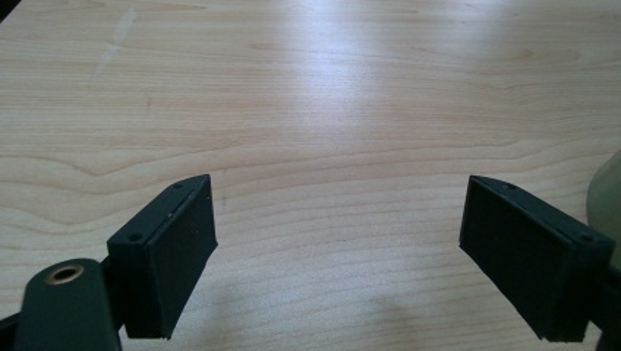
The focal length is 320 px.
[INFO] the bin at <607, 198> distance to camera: 14.8 centimetres
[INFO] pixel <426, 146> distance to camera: 17.3 centimetres
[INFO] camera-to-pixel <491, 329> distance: 11.9 centimetres
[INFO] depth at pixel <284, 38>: 22.5 centimetres
